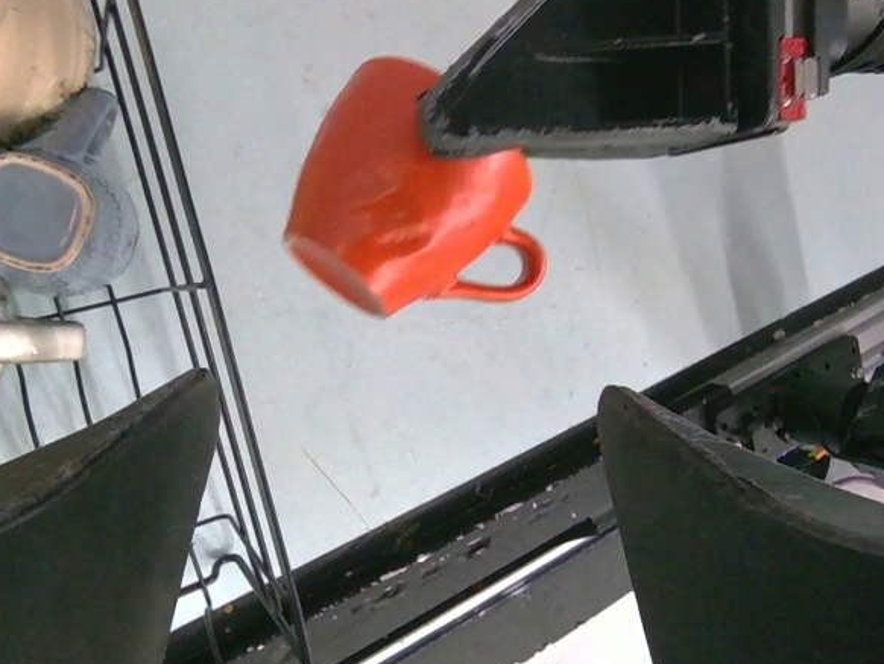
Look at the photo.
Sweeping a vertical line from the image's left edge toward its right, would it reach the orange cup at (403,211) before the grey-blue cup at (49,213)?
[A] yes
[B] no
[B]
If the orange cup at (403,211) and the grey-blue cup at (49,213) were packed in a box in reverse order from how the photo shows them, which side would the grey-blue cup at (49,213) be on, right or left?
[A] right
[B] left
[A]
